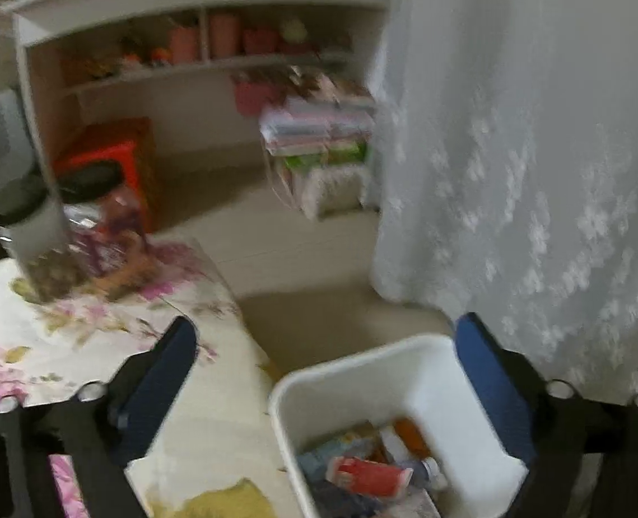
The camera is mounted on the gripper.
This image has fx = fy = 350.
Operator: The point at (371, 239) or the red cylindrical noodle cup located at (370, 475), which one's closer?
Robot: red cylindrical noodle cup located at (370, 475)
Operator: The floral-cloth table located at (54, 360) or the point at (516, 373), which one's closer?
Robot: point at (516, 373)
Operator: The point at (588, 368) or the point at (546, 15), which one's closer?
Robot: point at (546, 15)
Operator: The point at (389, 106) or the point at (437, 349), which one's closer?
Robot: point at (437, 349)
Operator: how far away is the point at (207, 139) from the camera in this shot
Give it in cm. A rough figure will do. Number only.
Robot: 119
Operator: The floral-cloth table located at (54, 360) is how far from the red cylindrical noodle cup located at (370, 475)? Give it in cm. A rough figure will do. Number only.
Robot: 39
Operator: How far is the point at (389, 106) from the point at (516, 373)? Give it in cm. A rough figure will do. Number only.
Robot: 77
